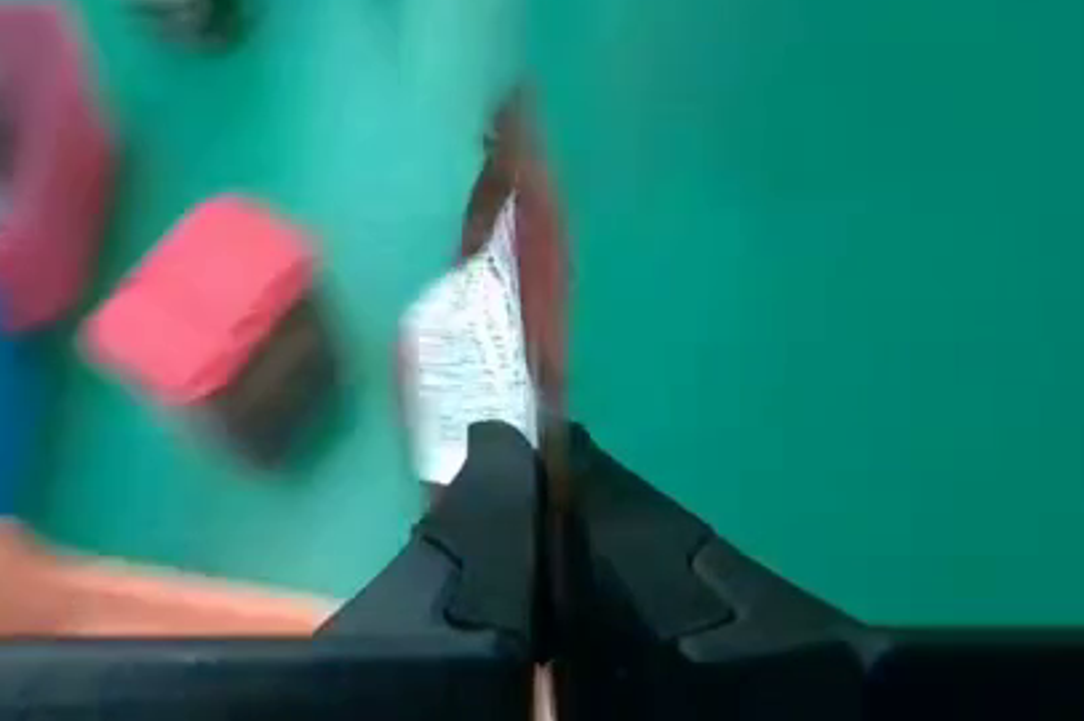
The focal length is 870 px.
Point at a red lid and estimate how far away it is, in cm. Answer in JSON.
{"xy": [177, 327], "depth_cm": 27.0}
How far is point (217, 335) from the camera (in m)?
0.270
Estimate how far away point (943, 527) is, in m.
0.316
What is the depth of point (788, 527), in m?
0.320
